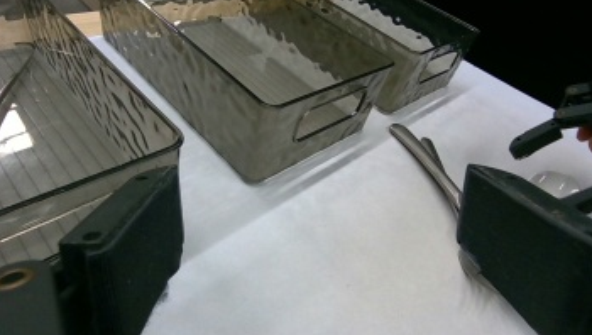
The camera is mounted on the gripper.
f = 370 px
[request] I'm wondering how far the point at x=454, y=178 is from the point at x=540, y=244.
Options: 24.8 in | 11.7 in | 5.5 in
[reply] 11.7 in
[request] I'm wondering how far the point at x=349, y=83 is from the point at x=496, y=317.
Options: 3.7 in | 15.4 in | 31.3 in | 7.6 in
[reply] 7.6 in
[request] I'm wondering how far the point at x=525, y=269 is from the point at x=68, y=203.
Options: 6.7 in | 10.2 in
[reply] 6.7 in
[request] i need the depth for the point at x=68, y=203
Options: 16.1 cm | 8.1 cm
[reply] 16.1 cm
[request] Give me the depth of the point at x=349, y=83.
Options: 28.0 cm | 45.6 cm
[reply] 28.0 cm
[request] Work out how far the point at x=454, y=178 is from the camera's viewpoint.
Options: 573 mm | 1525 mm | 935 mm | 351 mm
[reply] 351 mm
